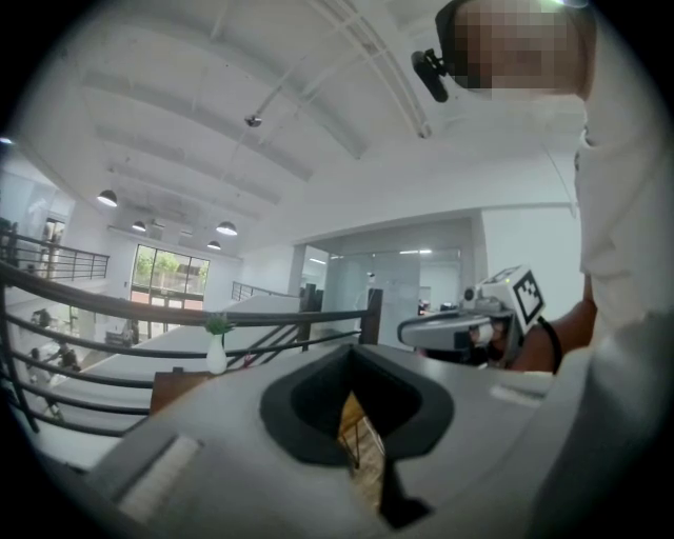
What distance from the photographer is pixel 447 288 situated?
3428mm

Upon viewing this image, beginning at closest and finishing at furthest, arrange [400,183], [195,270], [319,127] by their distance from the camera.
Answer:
[400,183] → [319,127] → [195,270]

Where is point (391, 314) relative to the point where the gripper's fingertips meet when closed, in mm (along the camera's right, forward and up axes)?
(1231, 3881, -1199)

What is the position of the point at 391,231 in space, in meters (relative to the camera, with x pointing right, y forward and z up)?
(1.296, 4.215, 0.982)

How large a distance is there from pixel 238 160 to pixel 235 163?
164 millimetres

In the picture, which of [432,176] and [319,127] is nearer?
[432,176]

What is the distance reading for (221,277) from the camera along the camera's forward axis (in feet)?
19.373

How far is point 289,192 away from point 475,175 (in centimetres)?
435.9

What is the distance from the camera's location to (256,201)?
4.507 m

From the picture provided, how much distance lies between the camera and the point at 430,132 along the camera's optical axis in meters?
1.704

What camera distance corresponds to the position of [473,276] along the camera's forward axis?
2762 millimetres

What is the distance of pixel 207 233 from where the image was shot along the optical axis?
17.303 feet

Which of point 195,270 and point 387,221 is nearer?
point 387,221

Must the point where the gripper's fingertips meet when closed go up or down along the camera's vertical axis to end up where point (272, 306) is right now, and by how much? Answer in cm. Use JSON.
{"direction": "down", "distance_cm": 61.9}

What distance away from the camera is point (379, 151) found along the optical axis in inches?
92.58

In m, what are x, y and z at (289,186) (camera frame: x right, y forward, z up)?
(-1.514, 3.986, 2.208)

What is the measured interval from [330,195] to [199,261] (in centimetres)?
626.9

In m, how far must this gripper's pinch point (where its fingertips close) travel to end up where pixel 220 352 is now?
0.877

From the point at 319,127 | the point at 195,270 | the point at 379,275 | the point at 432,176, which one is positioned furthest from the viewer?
the point at 195,270

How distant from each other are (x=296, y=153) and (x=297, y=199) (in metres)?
1.174

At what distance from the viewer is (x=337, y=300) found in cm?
516.1

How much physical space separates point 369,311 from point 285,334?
1.624 meters

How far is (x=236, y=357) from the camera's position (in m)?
1.889

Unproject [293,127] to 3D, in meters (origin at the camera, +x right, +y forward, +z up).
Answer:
(-0.909, 2.240, 2.493)

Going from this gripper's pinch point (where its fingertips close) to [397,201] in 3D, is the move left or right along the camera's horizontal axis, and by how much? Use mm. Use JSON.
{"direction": "right", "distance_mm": 712}

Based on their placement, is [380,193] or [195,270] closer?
[380,193]

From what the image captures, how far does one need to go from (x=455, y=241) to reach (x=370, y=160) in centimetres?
253.9
